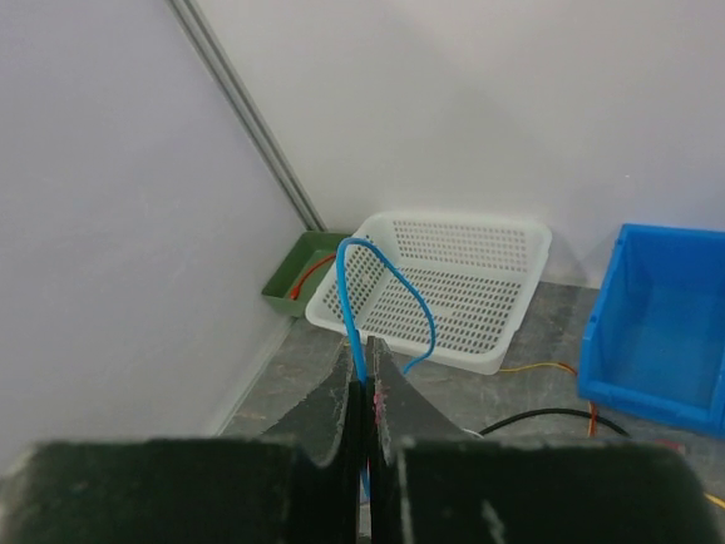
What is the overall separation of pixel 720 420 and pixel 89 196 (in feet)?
2.771

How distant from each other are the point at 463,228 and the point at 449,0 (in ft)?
1.195

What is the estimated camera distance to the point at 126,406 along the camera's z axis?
791 mm

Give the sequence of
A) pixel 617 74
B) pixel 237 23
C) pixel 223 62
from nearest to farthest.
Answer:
1. pixel 617 74
2. pixel 237 23
3. pixel 223 62

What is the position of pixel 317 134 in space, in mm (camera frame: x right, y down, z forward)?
(-77, -239, 859)

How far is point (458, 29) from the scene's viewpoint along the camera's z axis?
23.20 inches

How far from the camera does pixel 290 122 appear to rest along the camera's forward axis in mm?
869

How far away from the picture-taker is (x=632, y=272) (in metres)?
0.693

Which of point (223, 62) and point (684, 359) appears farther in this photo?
point (223, 62)

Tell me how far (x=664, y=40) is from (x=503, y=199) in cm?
30.9

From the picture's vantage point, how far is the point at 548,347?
71.7 cm

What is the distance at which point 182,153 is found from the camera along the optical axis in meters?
0.812

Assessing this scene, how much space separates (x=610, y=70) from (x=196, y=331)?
2.439ft

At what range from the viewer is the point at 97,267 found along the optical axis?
0.727 metres

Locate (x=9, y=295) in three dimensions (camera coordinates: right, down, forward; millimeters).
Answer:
(-461, 30, 642)

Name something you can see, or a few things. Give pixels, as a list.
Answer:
- thin blue cable [405,281]

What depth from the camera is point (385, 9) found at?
617 mm

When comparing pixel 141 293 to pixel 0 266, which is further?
pixel 141 293
